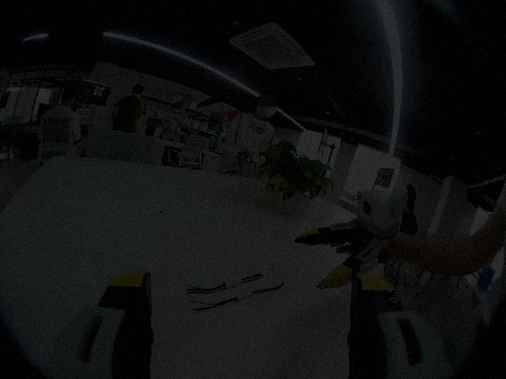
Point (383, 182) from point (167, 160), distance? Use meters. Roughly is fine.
3.8 m

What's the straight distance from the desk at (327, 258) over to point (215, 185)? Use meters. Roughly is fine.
0.7 m

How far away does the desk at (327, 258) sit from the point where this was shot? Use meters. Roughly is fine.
0.5 m

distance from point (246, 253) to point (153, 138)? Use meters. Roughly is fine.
0.9 m

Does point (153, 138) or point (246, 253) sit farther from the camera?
Point (153, 138)

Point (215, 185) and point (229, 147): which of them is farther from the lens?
Point (229, 147)

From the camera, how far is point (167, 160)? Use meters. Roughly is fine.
2.8 m

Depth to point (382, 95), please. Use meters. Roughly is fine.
2.2 m

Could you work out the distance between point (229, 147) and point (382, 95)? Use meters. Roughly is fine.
3.0 m

